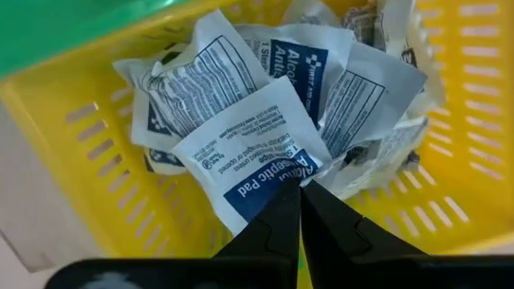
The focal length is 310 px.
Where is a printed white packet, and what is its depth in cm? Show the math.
Position in the image: (376, 88)
Opposite edges: (345, 152), (391, 57)
Apparent span = sqrt((391 - 345)**2 + (152 - 57)**2) = 106 px
Real span ~ 3.3 cm
Distance = focal length * real span / apparent span = 310 * 3.3 / 106 = 9.7 cm
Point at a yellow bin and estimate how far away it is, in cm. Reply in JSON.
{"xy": [458, 207], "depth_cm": 13.2}
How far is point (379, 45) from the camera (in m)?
0.11
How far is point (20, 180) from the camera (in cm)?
15.7
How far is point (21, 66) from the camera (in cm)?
8.1
